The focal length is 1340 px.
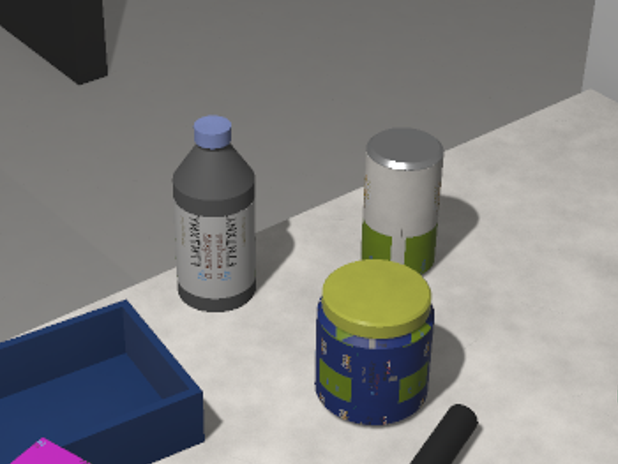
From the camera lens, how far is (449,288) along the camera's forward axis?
46.09 inches

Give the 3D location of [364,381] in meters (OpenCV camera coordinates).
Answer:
(0.041, 0.112, 0.995)

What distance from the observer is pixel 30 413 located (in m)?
1.027

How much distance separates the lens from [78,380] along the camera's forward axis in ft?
3.476

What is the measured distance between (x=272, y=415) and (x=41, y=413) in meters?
0.177

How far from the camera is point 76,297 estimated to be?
2.552m

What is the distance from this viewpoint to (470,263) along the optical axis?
1.201m

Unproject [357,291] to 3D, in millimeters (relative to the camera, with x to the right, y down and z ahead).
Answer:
(36, 45, 999)

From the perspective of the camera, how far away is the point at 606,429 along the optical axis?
3.373 feet

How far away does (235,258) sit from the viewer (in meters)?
1.111

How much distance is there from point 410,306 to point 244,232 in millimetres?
182

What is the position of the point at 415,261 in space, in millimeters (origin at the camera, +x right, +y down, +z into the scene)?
(93, 26, 1166)

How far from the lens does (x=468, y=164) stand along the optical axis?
4.389 ft

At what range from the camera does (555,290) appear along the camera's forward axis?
1171 mm
